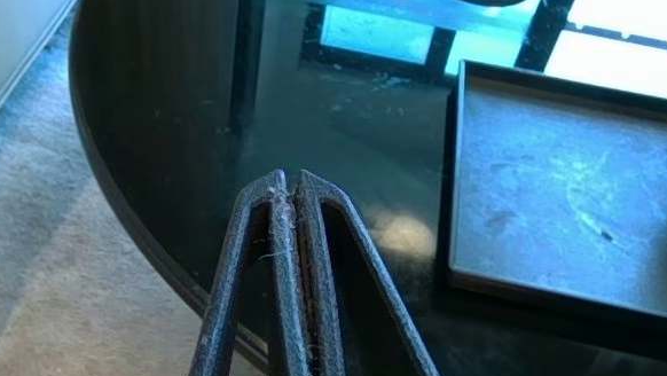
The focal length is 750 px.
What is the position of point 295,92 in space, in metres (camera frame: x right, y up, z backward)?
(-0.034, 0.079, -0.630)

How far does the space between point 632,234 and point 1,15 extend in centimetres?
83.7

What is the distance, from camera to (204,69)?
63.3 cm

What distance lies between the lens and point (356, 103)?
0.632 m

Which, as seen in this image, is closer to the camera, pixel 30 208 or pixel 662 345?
pixel 662 345

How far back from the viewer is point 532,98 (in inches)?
26.05

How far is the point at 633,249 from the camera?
1.790ft

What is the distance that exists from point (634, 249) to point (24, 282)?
2.517 feet

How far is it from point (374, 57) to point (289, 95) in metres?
0.102

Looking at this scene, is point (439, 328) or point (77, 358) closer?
point (439, 328)

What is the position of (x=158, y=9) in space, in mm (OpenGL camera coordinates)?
(-163, 165, -692)

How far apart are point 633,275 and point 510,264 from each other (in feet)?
0.272

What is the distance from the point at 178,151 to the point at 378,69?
0.210 metres

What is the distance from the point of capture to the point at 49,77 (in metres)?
1.324

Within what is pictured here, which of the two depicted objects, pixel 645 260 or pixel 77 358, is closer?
pixel 645 260

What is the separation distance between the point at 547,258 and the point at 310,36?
0.301 metres

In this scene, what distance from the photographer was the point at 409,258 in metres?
0.510

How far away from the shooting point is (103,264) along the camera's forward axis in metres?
1.023

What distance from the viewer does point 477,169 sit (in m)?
0.583

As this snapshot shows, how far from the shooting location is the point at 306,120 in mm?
604

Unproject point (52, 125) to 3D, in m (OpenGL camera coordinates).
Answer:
(-0.478, 0.107, -1.226)

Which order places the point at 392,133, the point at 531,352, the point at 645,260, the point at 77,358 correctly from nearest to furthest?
the point at 531,352 < the point at 645,260 < the point at 392,133 < the point at 77,358

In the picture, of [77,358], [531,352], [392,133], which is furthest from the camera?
[77,358]
